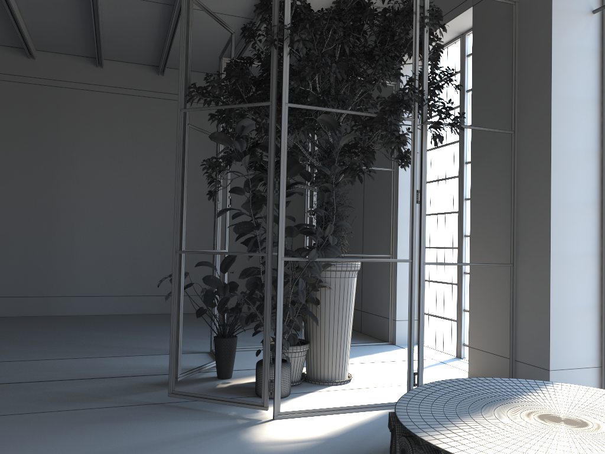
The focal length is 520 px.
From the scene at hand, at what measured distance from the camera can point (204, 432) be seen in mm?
3416

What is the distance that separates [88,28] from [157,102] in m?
1.80

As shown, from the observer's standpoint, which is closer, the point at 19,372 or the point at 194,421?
the point at 194,421

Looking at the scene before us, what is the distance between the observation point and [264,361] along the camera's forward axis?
12.2 ft

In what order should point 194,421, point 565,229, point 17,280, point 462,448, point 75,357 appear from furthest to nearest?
point 17,280, point 75,357, point 565,229, point 194,421, point 462,448

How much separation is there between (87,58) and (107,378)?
617 centimetres

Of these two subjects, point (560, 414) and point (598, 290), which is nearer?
point (560, 414)

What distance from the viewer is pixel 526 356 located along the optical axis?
4.29 metres

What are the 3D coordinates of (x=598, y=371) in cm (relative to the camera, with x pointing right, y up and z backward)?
(239, -117, -423)

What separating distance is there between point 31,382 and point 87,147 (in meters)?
5.18

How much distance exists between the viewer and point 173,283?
4013 millimetres

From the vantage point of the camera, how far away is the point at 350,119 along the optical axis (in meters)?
5.40

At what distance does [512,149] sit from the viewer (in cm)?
448

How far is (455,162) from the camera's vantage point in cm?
623

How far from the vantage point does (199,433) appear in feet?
11.1

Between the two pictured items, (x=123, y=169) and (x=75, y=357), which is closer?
(x=75, y=357)

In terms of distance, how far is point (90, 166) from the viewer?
8791mm

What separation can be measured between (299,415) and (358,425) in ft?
1.40

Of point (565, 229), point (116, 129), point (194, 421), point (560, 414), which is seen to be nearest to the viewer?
point (560, 414)

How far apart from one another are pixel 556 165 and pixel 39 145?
304 inches

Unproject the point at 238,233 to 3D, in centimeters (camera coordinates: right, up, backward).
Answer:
(-59, -6, -486)

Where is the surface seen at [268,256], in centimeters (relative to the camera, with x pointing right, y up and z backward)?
(-24, -21, -375)

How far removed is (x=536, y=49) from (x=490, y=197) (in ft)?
4.23
